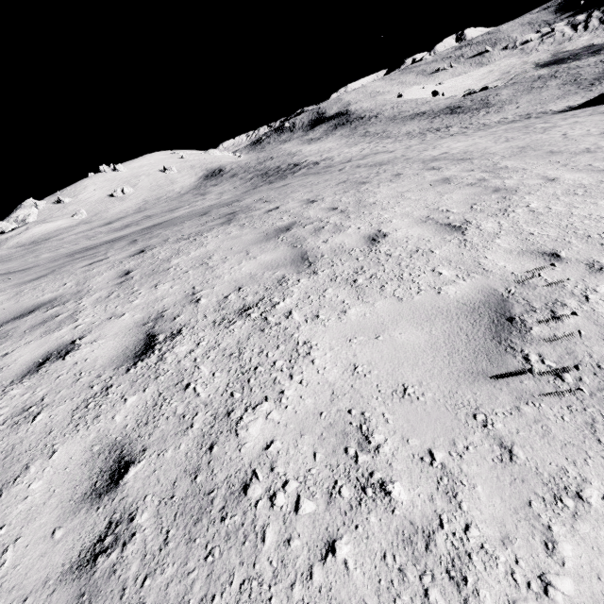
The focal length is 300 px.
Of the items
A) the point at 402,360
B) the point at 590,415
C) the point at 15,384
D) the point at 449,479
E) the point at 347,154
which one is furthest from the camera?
the point at 347,154

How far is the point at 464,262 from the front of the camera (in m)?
3.30

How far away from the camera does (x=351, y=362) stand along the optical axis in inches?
87.7

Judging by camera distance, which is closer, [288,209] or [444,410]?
[444,410]

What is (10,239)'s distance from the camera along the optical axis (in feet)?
261

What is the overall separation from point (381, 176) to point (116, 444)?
9.86m

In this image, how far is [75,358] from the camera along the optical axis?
118 inches

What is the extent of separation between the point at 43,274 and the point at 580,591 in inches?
348

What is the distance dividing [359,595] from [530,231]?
4.19 metres

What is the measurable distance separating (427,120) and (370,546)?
79.5 metres

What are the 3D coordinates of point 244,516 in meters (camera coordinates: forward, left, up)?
(1.43, 0.27, -1.02)

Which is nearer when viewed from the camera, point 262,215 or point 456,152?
point 262,215

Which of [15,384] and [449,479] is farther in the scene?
[15,384]

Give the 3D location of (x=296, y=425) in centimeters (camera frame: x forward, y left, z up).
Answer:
(183, 3, -75)

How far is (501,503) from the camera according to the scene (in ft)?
4.28

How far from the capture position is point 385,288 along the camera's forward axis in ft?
10.2

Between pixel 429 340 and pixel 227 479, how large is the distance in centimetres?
167

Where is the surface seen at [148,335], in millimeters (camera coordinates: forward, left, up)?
(3129, 1589, -347)

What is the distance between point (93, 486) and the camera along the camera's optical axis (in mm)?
1727

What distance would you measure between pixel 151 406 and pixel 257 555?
1329 mm

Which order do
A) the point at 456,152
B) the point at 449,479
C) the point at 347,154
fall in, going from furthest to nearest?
1. the point at 347,154
2. the point at 456,152
3. the point at 449,479

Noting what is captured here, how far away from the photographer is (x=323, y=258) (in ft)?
13.5

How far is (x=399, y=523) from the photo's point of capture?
1.30m
